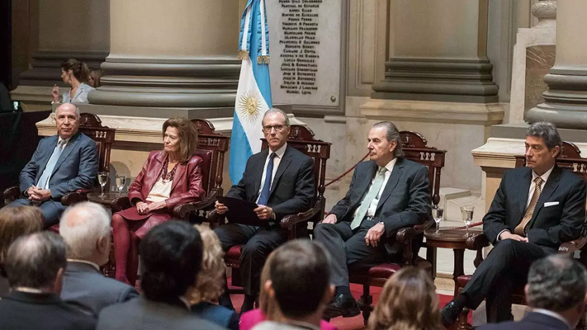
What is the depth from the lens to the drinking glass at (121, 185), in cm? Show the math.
Opposite edges: (121, 174), (121, 193)
Real size parallel to the image plane ≈ 13.0 cm
Size in pixels = 193 - 174 = 19 px
Focal length ≈ 1780 px
Depth = focal length × real size / size in pixels = 1780 × 13.0 / 19 = 1217.9 cm
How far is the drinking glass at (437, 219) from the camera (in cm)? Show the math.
Opposite edges: (437, 205), (437, 229)
Real size parallel to the image plane ≈ 14.3 cm
Size in pixels = 229 - 205 = 24 px
Depth = focal length × real size / size in pixels = 1780 × 14.3 / 24 = 1060.6 cm
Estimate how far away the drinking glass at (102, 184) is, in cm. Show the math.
Opposite edges: (105, 171), (101, 197)
Real size parallel to the image plane ≈ 18.5 cm
Size in pixels = √((105 - 101)² + (197 - 171)²) = 26 px
Depth = focal length × real size / size in pixels = 1780 × 18.5 / 26 = 1266.5 cm
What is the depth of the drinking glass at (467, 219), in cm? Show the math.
Opposite edges: (462, 206), (466, 230)
Real size parallel to the image plane ≈ 13.8 cm
Size in pixels = √((466 - 462)² + (230 - 206)²) = 24 px
Depth = focal length × real size / size in pixels = 1780 × 13.8 / 24 = 1023.5 cm
